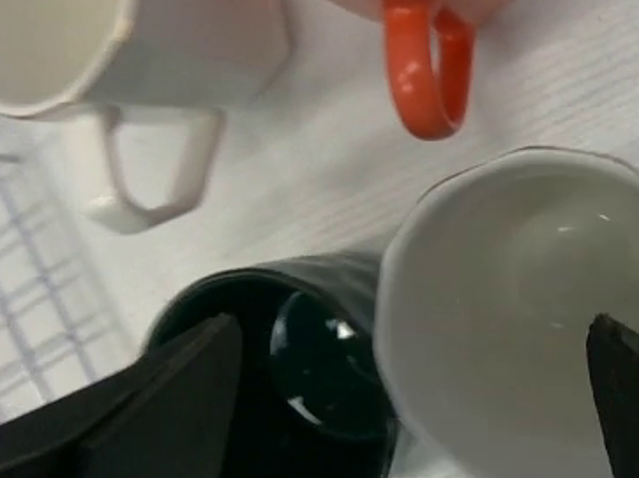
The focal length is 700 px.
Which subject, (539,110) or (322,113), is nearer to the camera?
(539,110)

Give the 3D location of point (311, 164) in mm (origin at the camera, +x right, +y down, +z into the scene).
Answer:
(-3, -31, 295)

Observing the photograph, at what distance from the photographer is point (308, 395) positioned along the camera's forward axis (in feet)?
0.947

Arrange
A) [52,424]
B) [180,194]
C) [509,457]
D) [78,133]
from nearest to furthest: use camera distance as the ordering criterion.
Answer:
[52,424] → [509,457] → [78,133] → [180,194]

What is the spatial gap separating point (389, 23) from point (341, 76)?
0.103 metres

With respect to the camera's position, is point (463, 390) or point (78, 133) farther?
point (78, 133)

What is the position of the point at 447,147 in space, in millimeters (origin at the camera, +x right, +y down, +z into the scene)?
(51, -36, 270)

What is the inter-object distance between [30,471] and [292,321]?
0.214 m

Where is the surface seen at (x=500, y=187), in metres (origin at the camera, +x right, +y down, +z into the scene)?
(0.044, -0.012, 0.163)

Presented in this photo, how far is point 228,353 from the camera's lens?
144mm

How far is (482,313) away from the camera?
17.8 centimetres

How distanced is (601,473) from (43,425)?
120 millimetres

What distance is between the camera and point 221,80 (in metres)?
0.244

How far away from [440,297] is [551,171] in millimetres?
42

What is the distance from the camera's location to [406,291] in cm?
16.8

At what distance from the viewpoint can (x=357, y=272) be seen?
0.786 feet

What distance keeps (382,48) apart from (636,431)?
0.652ft

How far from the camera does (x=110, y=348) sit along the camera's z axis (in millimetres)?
345

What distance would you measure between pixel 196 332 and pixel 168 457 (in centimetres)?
3.1

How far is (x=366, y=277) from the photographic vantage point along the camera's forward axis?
23.8cm

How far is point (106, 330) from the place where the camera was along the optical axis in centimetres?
34.5

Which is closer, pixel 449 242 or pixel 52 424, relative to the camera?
pixel 52 424

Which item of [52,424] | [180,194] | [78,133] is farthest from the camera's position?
[180,194]
